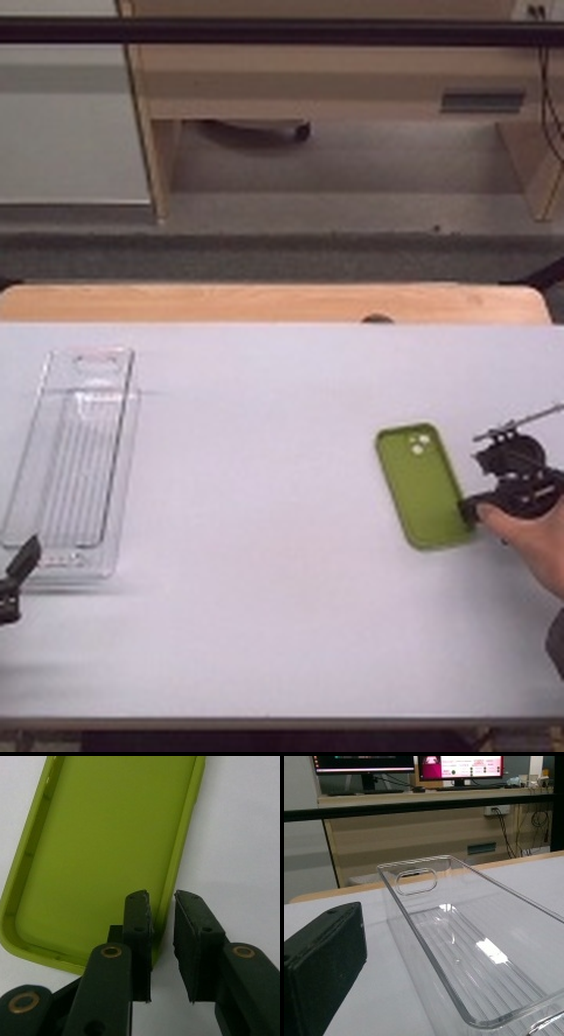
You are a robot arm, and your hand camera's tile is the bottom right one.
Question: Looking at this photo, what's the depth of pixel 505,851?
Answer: 172 centimetres

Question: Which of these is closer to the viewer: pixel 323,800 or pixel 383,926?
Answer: pixel 383,926

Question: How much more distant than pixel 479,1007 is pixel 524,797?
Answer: 107 centimetres

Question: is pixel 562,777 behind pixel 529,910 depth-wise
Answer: yep

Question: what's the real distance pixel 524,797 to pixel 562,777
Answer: 33 centimetres

